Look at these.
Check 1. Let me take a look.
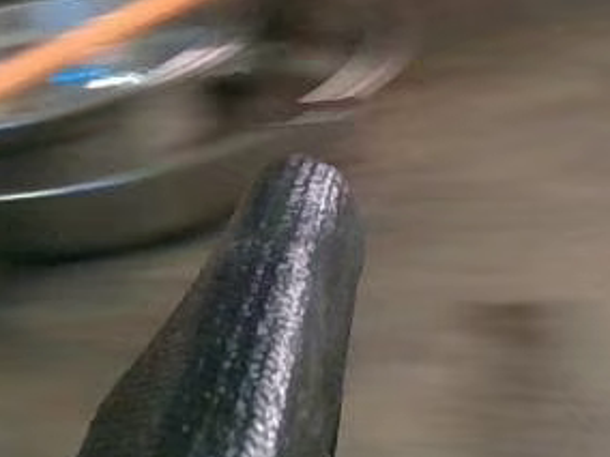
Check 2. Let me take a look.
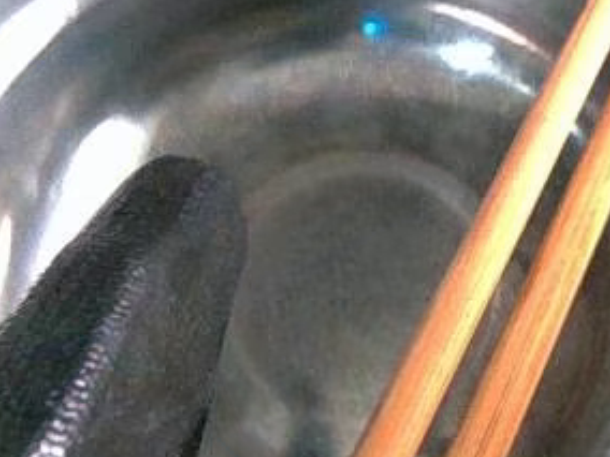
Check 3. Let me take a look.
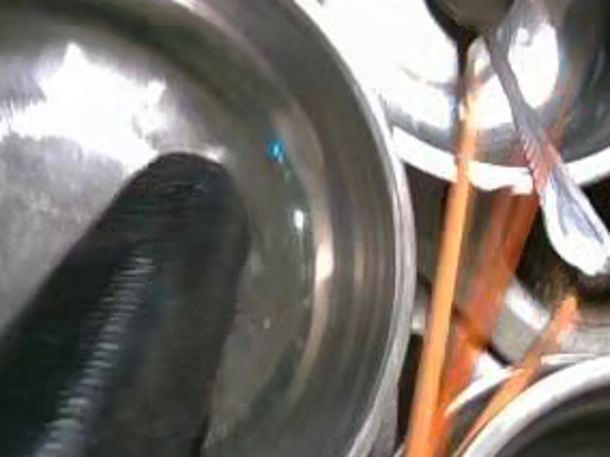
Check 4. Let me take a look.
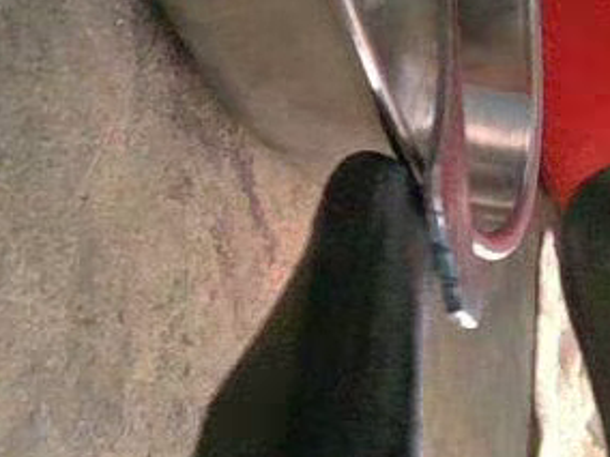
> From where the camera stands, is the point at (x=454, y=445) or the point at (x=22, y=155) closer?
The point at (x=22, y=155).
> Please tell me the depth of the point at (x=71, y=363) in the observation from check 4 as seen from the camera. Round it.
~5 in.
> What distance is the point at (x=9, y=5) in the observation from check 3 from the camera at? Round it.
~8 in.
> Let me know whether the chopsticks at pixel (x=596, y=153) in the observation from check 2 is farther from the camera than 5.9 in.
Nope.
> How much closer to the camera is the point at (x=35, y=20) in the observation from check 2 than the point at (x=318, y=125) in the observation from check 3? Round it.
2 in.
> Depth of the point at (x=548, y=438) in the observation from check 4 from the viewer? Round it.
~15 in.
